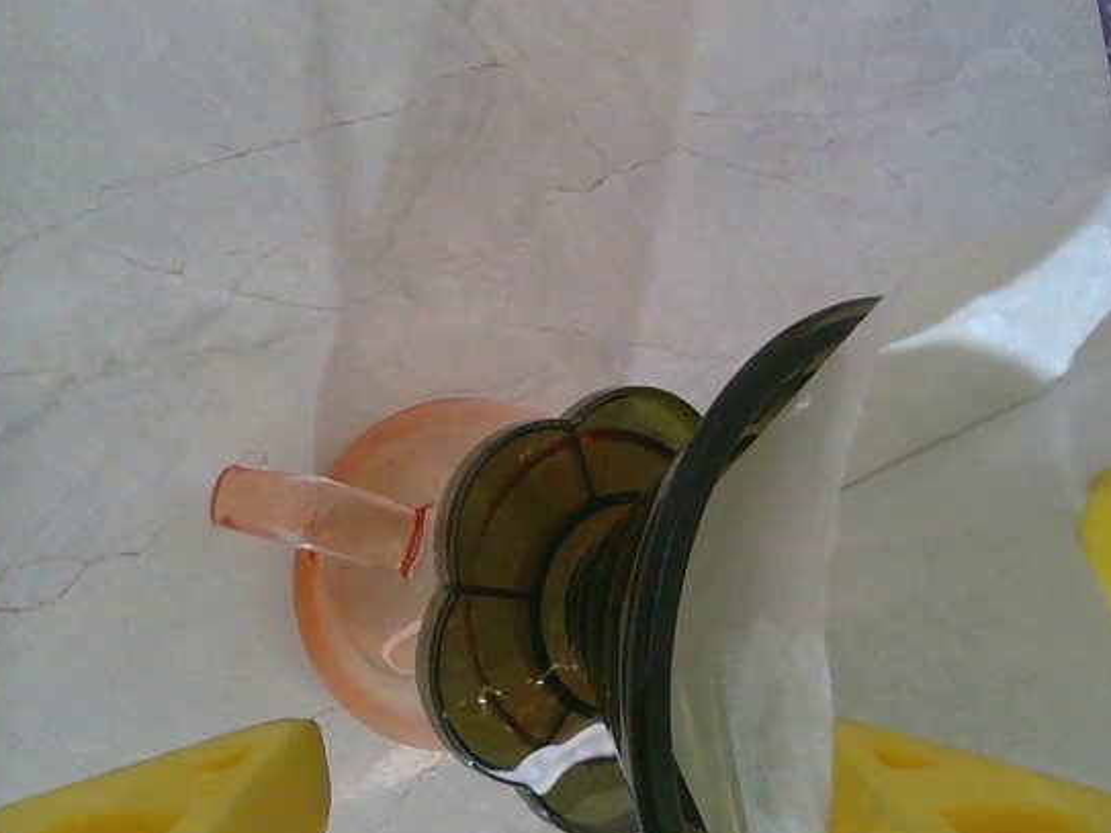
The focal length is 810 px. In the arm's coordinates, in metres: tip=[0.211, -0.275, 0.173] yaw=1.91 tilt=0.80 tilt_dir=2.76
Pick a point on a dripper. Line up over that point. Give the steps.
Dripper: at (522, 557)
Where the gripper would land: (240, 640)
Offset right in the picture ≈ 0.033 m
Offset up in the picture ≈ 0.022 m
Picture right, in the arm's axes = (cos(yaw), sin(yaw)) = (cos(1.91), sin(1.91)) = (-0.333, 0.943)
Picture up, in the arm's axes = (-sin(yaw), cos(yaw)) = (-0.943, -0.333)
Move = offset right × picture right + offset up × picture up = 0.033 × (-0.333, 0.943) + 0.022 × (-0.943, -0.333) = (-0.032, 0.024) m
Goal = tip + move = (0.211, -0.275) + (-0.032, 0.024) = (0.179, -0.251) m
Length of the move = √((-0.032)² + 0.024²) = 0.040 m
Lined up before moving (within 0.02 m)? 0.040 ≥ 0.02, so no
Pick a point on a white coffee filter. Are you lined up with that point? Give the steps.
White coffee filter: at (972, 496)
Where the gripper would land: (240, 640)
Offset right in the picture ≈ 0.086 m
Offset up in the picture ≈ 0.032 m
Picture right, in the arm's axes = (cos(yaw), sin(yaw)) = (cos(1.91), sin(1.91)) = (-0.333, 0.943)
Picture up, in the arm's axes = (-sin(yaw), cos(yaw)) = (-0.943, -0.333)
Move = offset right × picture right + offset up × picture up = 0.086 × (-0.333, 0.943) + 0.032 × (-0.943, -0.333) = (-0.059, 0.070) m
Goal = tip + move = (0.211, -0.275) + (-0.059, 0.070) = (0.152, -0.205) m
Length of the move = √((-0.059)² + 0.070²) = 0.092 m
Lined up (within 0.02 m)? 0.092 ≥ 0.02, so no
